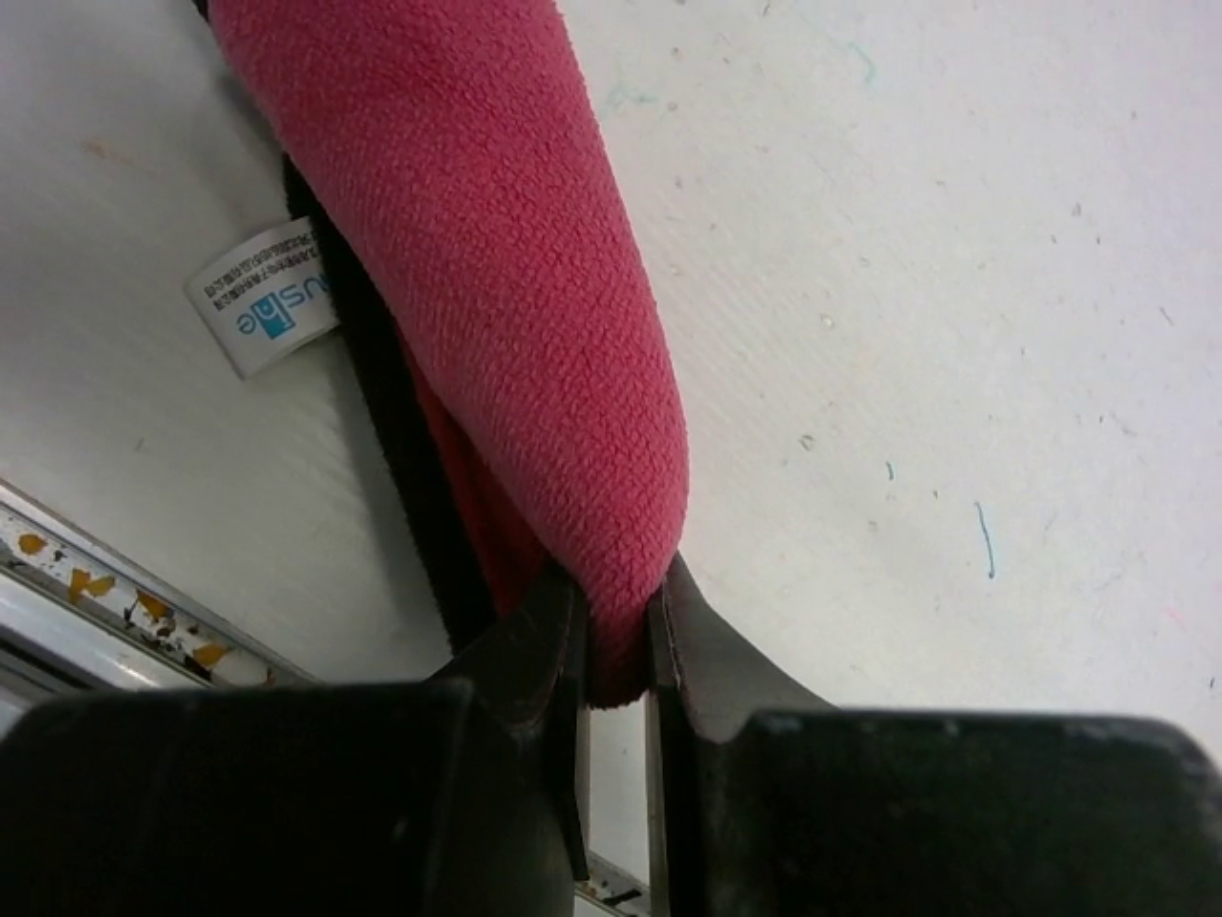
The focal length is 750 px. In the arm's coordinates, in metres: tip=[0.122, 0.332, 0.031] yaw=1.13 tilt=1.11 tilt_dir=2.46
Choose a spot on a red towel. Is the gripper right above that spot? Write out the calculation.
Red towel: at (434, 123)
Going straight down, the gripper lands at: (578, 565)
Offset right in the picture ≈ -0.045 m
Offset up in the picture ≈ 0.067 m
Picture right, in the arm's axes = (cos(yaw), sin(yaw)) = (cos(1.13), sin(1.13)) = (0.427, 0.904)
Picture up, in the arm's axes = (-sin(yaw), cos(yaw)) = (-0.904, 0.427)
Move = offset right * picture right + offset up * picture up = -0.045 * (0.427, 0.904) + 0.067 * (-0.904, 0.427) = (-0.080, -0.012) m
Goal = tip + move = (0.122, 0.332) + (-0.080, -0.012) = (0.042, 0.320) m
Distance to move = sqrt((-0.080)^2 + (-0.012)^2) = 0.081 m
Lined up (within 0.02 m)? 0.081 >= 0.02, so no
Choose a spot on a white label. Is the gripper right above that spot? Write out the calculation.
White label: at (260, 297)
Going straight down, the gripper lands at: (578, 565)
Offset right in the picture ≈ -0.068 m
Offset up in the picture ≈ 0.049 m
Picture right, in the arm's axes = (cos(yaw), sin(yaw)) = (cos(1.13), sin(1.13)) = (0.427, 0.904)
Picture up, in the arm's axes = (-sin(yaw), cos(yaw)) = (-0.904, 0.427)
Move = offset right * picture right + offset up * picture up = -0.068 * (0.427, 0.904) + 0.049 * (-0.904, 0.427) = (-0.073, -0.041) m
Goal = tip + move = (0.122, 0.332) + (-0.073, -0.041) = (0.049, 0.291) m
Distance to move = sqrt((-0.073)^2 + (-0.041)^2) = 0.084 m
Lined up (within 0.02 m)? 0.084 >= 0.02, so no
